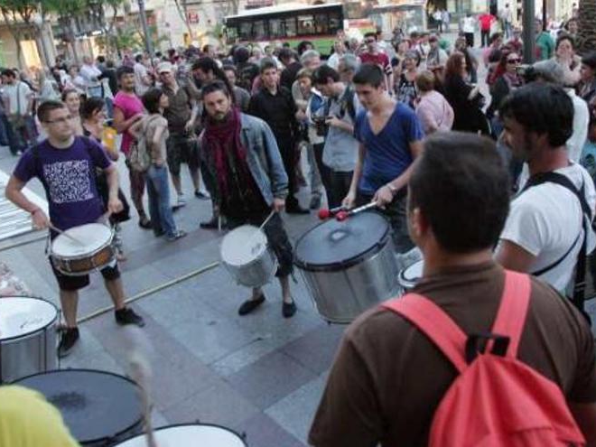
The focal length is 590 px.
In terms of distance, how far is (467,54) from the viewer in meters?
8.77

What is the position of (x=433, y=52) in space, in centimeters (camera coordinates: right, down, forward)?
(316, -399, 1393)

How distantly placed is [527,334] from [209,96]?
11.5 ft

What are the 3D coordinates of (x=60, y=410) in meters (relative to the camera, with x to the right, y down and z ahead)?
(-0.93, 0.73, 2.30)

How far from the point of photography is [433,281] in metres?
1.36

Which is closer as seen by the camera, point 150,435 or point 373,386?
point 373,386

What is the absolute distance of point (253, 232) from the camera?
4.49 meters

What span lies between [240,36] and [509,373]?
2686 cm

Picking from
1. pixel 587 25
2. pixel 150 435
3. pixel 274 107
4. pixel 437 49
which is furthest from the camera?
pixel 437 49

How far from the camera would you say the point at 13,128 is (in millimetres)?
12557

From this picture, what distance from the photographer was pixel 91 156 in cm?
445

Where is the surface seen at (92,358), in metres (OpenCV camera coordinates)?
(-1.56, 1.03, 4.47)

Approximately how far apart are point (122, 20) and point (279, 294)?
160ft

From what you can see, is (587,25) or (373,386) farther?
(587,25)

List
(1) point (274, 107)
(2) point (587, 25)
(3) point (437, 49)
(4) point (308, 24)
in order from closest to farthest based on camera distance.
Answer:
(1) point (274, 107)
(2) point (587, 25)
(3) point (437, 49)
(4) point (308, 24)

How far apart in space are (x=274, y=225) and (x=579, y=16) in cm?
999

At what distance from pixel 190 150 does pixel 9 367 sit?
5022mm

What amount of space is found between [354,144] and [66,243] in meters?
2.68

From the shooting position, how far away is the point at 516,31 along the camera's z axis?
24541 millimetres

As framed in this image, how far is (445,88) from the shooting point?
6695 mm

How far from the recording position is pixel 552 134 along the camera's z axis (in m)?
2.22

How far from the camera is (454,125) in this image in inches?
264

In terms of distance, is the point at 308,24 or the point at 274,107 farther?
the point at 308,24
